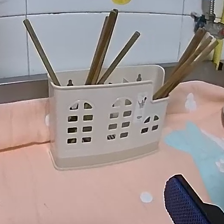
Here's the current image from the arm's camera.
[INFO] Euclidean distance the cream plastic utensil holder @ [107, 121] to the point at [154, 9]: 0.261 meters
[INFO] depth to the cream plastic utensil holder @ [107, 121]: 0.391 meters
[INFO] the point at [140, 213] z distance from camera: 0.342 meters
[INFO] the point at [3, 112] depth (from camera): 0.411 meters
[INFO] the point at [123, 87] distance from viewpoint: 0.371 meters
